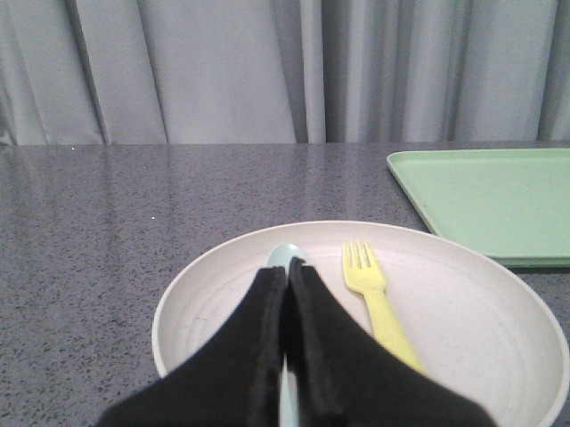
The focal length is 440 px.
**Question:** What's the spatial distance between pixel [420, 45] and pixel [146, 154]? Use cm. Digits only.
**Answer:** 41.0

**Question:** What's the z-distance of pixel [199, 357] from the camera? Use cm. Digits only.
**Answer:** 7.3

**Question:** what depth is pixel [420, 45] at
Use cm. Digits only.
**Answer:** 61.1

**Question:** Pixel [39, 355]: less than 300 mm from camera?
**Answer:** Yes.

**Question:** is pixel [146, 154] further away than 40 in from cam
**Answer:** No.

